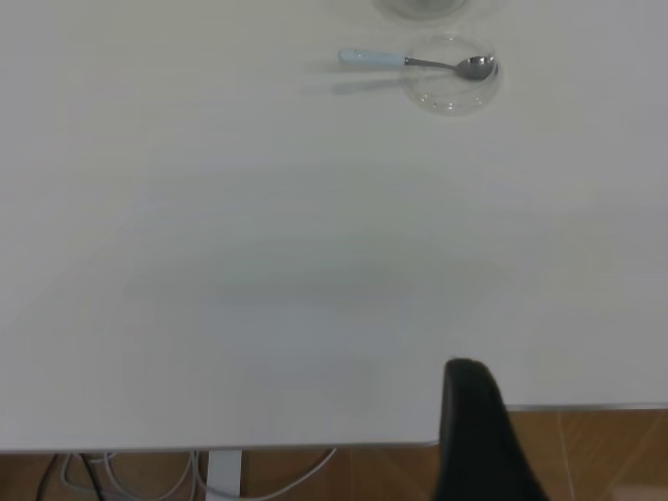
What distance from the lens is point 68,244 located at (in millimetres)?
506

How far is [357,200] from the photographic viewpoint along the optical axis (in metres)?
0.52

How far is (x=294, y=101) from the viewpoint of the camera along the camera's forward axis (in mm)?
563

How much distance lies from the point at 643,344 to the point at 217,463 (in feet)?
2.94

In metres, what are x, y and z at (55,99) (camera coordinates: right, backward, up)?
(-0.249, -0.564, 0.139)

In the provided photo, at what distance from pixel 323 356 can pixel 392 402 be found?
6.0 cm

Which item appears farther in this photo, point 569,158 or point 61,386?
point 569,158

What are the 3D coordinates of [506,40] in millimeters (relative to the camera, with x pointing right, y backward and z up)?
(151, -589, 199)

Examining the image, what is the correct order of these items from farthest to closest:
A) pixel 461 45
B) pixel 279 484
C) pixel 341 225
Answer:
pixel 279 484 > pixel 461 45 > pixel 341 225

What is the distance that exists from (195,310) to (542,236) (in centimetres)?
27.5

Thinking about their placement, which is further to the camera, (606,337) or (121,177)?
(121,177)

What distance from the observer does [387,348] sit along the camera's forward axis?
1.533 ft

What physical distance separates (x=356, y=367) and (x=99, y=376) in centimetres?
18.4

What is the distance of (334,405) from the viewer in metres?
0.45

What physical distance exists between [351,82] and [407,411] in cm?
29.4

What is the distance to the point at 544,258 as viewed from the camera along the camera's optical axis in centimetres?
49.8

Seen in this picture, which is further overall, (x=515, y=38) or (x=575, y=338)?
(x=515, y=38)

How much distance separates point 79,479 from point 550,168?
3.437 feet

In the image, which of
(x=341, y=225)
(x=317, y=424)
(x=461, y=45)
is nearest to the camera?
(x=317, y=424)

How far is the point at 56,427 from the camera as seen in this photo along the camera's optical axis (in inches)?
17.59

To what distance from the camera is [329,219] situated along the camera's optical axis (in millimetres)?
514

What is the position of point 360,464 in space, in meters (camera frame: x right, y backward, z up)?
(0.035, -1.170, -0.378)

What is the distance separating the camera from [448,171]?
1.747 ft
